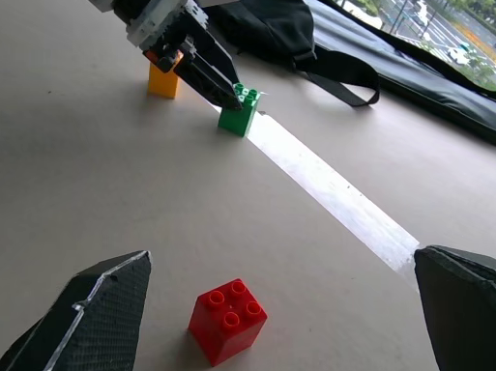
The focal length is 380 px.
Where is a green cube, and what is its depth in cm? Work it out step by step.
Position in the image: (236, 122)
Edges: (230, 131), (248, 89)
Apparent size = √((248 - 230)² + (131 - 89)²) = 46 px
Physical size ≈ 4.6 cm
Distance from the camera = focal length × physical size / apparent size = 380 × 4.6 / 46 = 38.0 cm
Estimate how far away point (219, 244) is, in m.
0.277
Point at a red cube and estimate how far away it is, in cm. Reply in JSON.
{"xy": [228, 318], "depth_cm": 20.0}
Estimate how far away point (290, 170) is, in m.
0.369
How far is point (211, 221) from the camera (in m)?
0.292
